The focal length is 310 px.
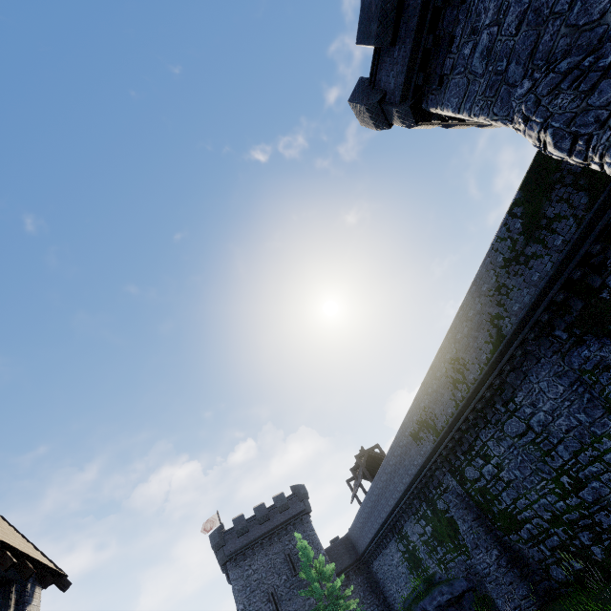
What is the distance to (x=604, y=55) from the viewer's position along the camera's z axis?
22.1 feet

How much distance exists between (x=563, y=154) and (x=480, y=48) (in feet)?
13.9

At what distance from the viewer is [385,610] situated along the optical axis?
3256 centimetres

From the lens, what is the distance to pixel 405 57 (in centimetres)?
1077

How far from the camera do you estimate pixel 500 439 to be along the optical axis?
50.4 feet

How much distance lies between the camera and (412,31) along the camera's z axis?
10.3 metres

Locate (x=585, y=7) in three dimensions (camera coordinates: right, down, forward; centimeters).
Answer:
(638, -680, 696)

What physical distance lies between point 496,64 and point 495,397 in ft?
44.2

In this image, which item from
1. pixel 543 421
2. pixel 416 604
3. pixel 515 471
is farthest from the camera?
pixel 416 604

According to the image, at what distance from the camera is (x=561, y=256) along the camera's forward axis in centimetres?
1070

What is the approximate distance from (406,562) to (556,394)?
23970 millimetres

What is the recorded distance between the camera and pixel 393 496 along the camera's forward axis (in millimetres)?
25062

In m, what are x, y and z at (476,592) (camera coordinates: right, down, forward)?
(10.45, 17.49, 18.62)

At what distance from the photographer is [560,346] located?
11922mm

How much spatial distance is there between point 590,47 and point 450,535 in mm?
25687

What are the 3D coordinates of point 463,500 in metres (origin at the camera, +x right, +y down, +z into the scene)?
(9.59, 11.85, 18.55)

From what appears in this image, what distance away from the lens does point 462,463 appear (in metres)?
18.1

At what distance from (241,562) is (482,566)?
2652 centimetres

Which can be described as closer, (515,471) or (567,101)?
(567,101)

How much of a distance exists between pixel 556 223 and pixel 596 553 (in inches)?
539

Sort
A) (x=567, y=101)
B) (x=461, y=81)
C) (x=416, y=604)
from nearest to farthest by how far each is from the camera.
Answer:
(x=567, y=101)
(x=461, y=81)
(x=416, y=604)

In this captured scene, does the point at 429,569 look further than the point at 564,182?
Yes

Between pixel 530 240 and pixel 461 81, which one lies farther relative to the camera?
pixel 530 240
